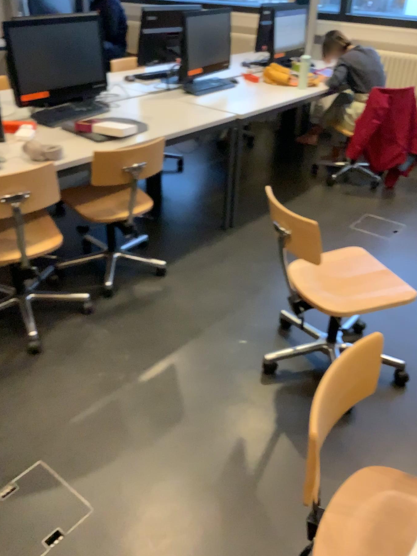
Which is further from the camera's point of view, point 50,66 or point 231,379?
point 50,66

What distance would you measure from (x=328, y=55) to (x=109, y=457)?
3269 millimetres

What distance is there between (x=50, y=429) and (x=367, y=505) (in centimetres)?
114

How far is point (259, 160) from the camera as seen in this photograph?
168 inches

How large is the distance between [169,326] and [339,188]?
221 centimetres

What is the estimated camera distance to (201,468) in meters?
1.67

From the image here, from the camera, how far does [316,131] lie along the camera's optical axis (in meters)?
4.34

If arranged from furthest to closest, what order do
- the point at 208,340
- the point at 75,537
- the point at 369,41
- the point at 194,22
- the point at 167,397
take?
the point at 369,41 > the point at 194,22 > the point at 208,340 > the point at 167,397 > the point at 75,537

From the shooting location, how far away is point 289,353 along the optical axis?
2.06 metres

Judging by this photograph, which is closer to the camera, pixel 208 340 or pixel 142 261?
pixel 208 340

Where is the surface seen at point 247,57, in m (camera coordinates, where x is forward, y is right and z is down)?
(4.19, 0.33, -1.88)

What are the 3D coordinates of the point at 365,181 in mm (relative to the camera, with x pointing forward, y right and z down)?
(3960, 1252, -772)

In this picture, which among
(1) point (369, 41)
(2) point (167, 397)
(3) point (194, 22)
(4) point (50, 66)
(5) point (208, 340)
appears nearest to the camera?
(2) point (167, 397)

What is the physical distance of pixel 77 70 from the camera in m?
2.64

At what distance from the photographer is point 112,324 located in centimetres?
233

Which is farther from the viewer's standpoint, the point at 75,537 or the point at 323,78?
the point at 323,78

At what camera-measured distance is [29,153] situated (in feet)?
6.84

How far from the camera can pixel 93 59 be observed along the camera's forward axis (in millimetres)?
2730

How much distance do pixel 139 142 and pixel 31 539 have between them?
1.61m

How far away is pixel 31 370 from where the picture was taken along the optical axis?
204cm

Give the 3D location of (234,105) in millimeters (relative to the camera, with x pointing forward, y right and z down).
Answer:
(3054, 158, -1069)

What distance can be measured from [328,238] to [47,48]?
6.44 ft

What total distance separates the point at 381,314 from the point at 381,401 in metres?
0.59
